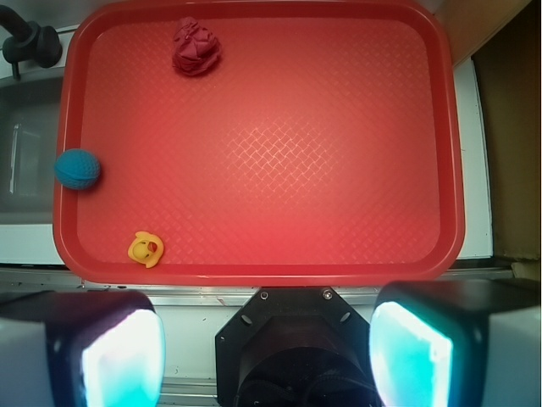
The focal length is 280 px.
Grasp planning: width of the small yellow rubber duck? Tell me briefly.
The real width of the small yellow rubber duck is roughly 3.0 cm.
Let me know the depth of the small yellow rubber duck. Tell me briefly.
The small yellow rubber duck is at a depth of 26.3 cm.
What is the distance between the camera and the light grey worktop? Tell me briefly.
The camera is separated from the light grey worktop by 28.5 cm.
